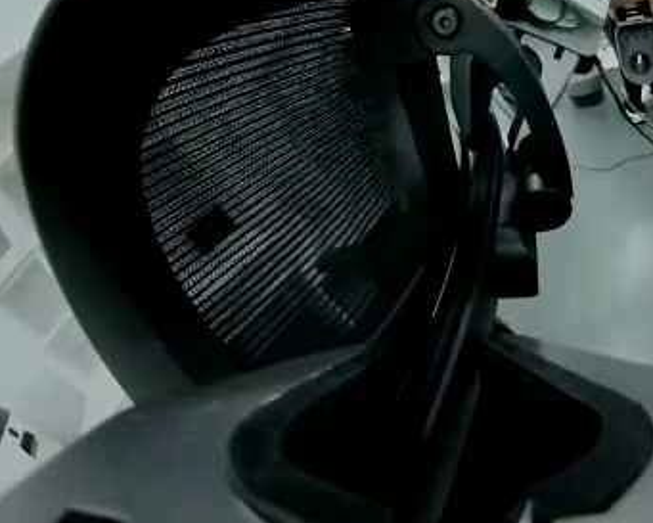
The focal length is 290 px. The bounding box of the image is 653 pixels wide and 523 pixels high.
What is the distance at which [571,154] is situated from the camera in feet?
4.857

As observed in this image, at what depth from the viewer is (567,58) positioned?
0.116 meters

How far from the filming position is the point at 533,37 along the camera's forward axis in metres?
0.123

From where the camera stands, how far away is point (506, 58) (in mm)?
132

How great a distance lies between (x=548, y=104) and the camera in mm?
136

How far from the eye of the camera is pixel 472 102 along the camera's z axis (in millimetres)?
178

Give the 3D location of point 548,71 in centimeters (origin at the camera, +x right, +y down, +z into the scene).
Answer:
(14.5, -12.6, 12.7)

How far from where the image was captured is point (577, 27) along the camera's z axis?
100 mm

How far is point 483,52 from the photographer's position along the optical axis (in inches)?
5.39

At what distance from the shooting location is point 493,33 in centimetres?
12.7

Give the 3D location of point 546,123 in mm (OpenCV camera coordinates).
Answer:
(148, -91, 143)
